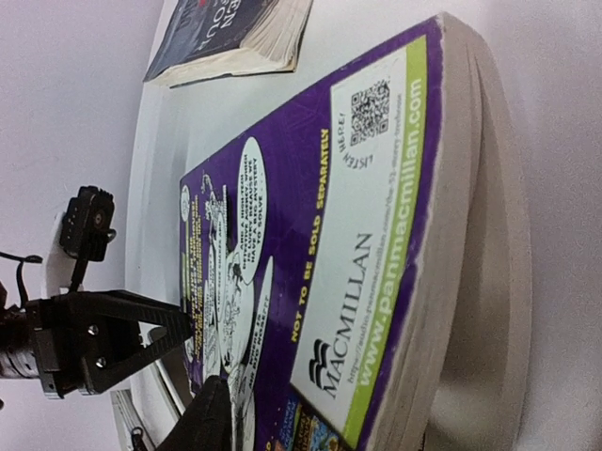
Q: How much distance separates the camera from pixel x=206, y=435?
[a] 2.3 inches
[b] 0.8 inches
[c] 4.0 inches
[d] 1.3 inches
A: a
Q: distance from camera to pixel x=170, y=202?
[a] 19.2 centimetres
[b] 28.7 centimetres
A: b
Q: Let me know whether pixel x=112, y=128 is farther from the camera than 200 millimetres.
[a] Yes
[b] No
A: a
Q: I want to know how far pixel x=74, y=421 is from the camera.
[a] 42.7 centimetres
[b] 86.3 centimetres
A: a
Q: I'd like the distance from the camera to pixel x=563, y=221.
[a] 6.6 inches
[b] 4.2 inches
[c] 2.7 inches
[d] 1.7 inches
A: c
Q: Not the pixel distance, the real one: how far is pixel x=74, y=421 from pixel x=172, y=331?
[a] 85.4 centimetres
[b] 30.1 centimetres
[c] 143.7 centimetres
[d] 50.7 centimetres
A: d
